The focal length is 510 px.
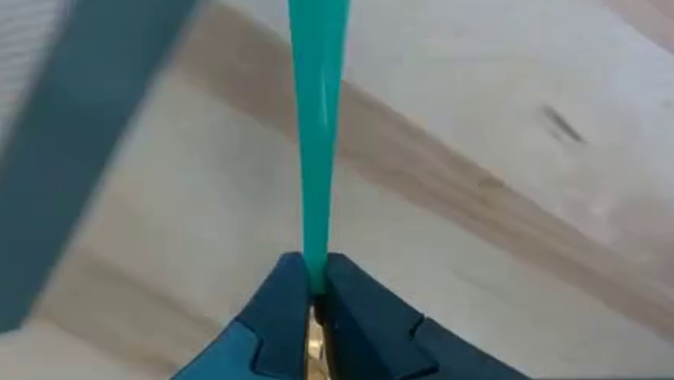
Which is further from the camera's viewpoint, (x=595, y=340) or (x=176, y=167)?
(x=595, y=340)

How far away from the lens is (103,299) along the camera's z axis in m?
0.127

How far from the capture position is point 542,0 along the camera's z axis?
11.5cm

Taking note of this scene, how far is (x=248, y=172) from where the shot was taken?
121mm

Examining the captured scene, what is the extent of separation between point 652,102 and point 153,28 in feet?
0.374

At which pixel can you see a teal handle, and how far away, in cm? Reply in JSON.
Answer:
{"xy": [316, 254], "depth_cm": 9.7}

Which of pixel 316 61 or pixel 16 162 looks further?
pixel 16 162

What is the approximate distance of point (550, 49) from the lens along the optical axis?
0.386ft

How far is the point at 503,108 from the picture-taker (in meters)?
0.121

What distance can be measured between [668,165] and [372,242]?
0.071 m

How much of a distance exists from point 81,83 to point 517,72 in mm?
100

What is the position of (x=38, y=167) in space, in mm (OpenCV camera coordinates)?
(-74, -6, 116)

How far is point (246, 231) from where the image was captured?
12.5 cm

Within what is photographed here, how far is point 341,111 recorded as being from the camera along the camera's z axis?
11.8 cm

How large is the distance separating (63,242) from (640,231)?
144 millimetres

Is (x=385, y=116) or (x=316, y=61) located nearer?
(x=316, y=61)

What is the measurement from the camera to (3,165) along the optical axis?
0.380 feet

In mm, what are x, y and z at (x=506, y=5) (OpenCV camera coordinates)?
(36, -40, 114)
